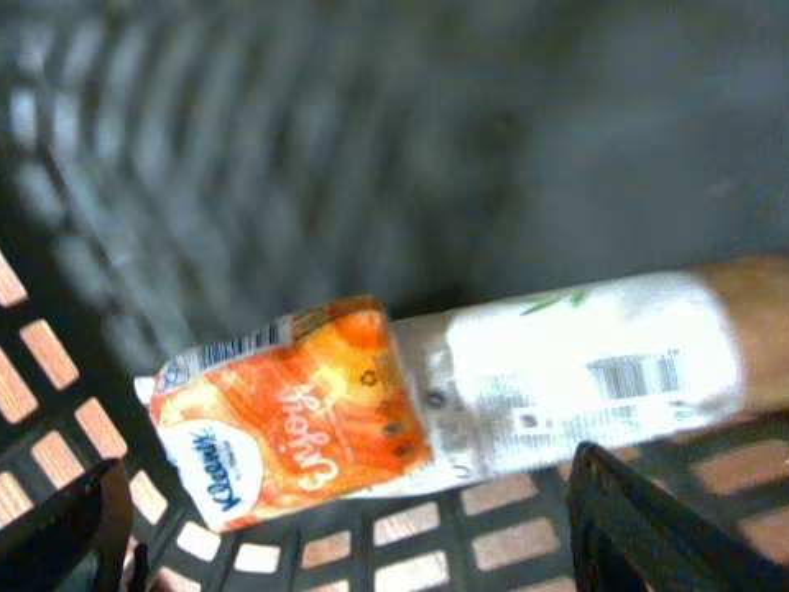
how far sideways is the printed barcode @ (628, 377) from the tool tip
[A] left by 9.2 cm
[B] right by 9.2 cm
[B] right by 9.2 cm
tcp to the printed barcode @ (628, 377) along the approach axis, how far
[A] 6.8 cm
[B] 3.6 cm
[A] 6.8 cm
